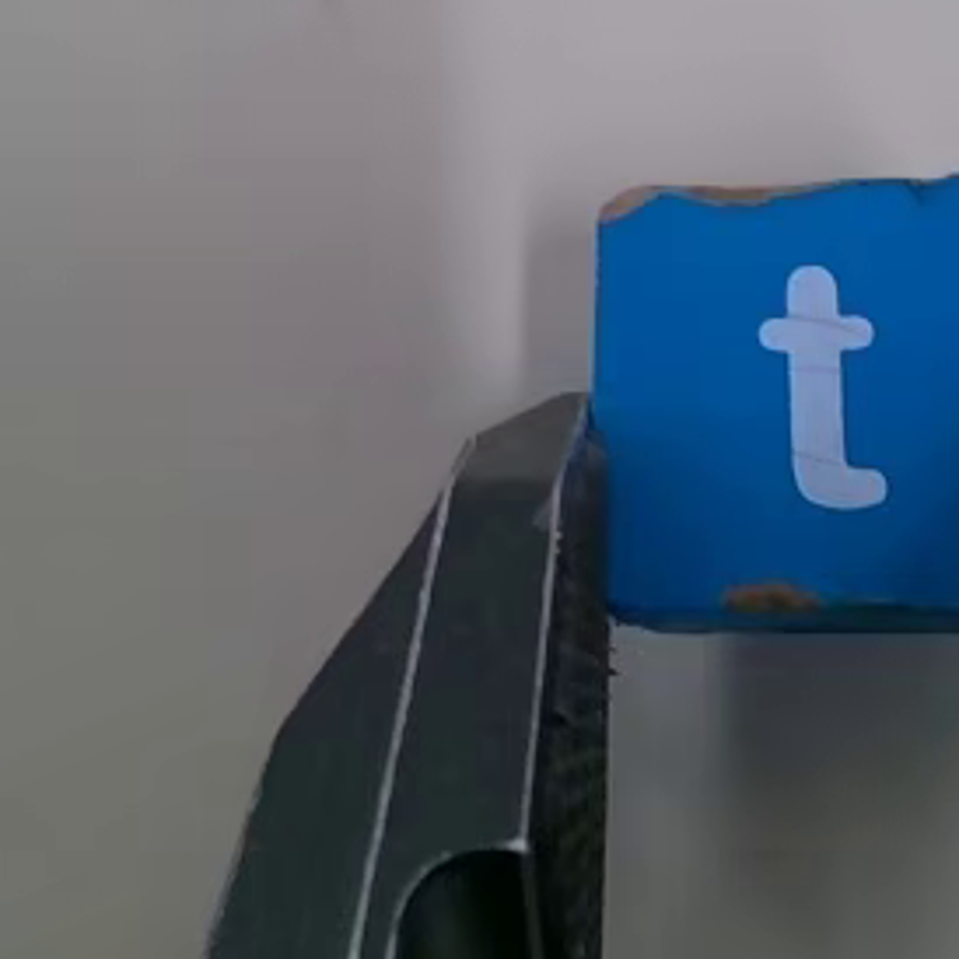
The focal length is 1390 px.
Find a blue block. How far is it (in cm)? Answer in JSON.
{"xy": [824, 418], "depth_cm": 9.8}
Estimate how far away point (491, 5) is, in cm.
12.7
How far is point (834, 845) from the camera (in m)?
0.098
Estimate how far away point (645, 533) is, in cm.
9.6
